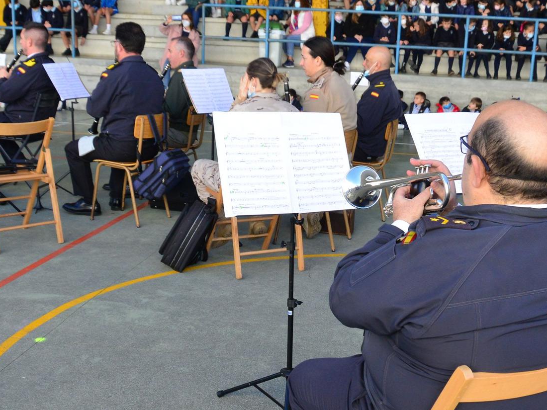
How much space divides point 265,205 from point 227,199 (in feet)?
0.62

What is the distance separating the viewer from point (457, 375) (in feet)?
5.41

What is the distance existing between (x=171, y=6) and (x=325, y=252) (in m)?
12.3

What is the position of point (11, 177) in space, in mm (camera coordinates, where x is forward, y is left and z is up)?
(5452, 1917, 194)

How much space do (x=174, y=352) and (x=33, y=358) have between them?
701 mm

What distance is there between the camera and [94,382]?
3.46 meters

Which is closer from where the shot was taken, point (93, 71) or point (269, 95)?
point (269, 95)

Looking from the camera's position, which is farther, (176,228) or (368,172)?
(176,228)

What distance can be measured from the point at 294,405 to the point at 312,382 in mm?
126

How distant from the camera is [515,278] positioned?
5.77 ft

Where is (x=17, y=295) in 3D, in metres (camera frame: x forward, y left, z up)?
(4.51, 1.57, -0.56)

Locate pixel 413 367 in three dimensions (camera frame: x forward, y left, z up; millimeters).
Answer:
(1904, -384, -447)

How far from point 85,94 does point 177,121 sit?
3.09 ft

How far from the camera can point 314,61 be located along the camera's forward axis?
594cm

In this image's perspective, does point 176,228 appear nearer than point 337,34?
Yes

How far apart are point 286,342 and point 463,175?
7.15 ft

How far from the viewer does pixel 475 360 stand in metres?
1.77

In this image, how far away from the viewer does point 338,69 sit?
6.32m

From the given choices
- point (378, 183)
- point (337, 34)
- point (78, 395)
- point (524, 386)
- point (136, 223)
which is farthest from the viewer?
point (337, 34)

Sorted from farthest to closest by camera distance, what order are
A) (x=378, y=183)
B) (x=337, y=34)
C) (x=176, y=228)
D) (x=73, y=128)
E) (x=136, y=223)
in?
(x=337, y=34)
(x=73, y=128)
(x=136, y=223)
(x=176, y=228)
(x=378, y=183)

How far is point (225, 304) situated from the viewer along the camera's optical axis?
4.45 meters

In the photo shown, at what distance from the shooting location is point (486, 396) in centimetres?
170

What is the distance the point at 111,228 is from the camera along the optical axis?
5978 mm
